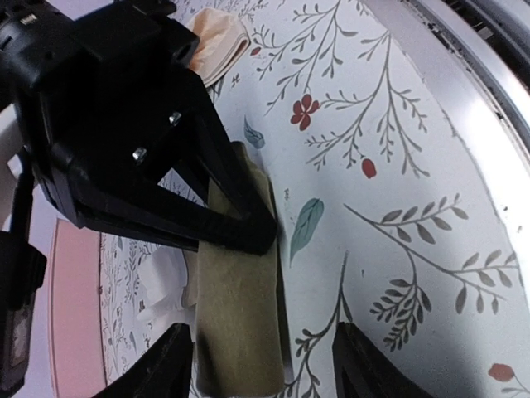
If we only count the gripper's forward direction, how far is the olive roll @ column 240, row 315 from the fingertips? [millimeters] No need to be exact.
10 mm
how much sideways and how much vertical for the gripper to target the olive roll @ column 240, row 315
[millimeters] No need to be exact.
9 mm to the left; 1 mm up
